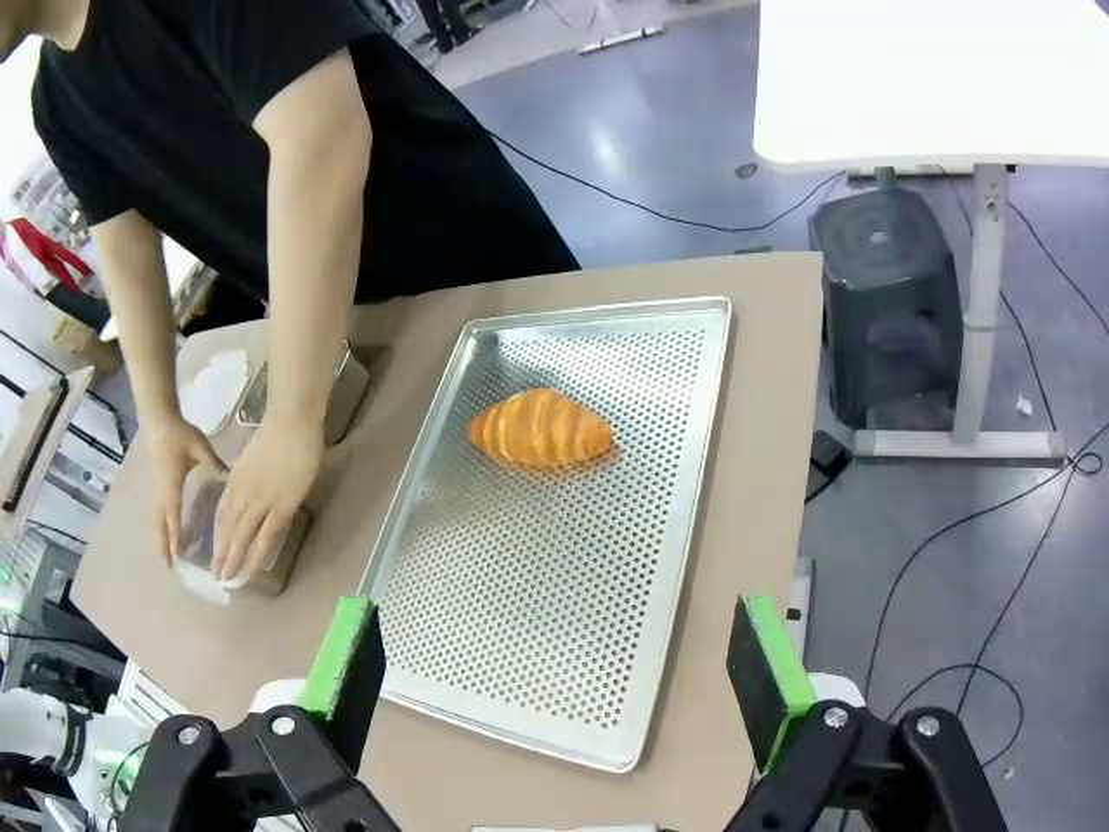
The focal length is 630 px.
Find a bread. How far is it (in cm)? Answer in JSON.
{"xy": [539, 429], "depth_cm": 52.9}
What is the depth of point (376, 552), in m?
0.58
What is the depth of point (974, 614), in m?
1.02
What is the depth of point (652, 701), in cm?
39.7
